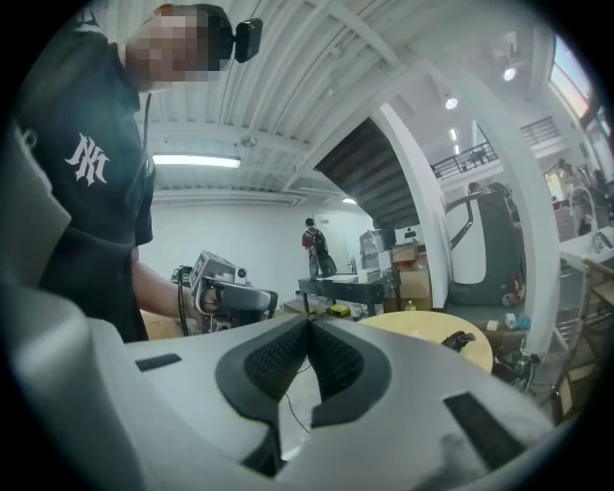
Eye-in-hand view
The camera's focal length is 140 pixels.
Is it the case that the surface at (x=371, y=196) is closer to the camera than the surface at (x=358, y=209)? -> yes
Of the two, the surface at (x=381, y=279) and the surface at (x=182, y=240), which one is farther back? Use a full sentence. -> Comparing the surface at (x=182, y=240) and the surface at (x=381, y=279), the more distant object is the surface at (x=182, y=240).
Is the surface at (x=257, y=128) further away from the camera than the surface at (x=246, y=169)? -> no
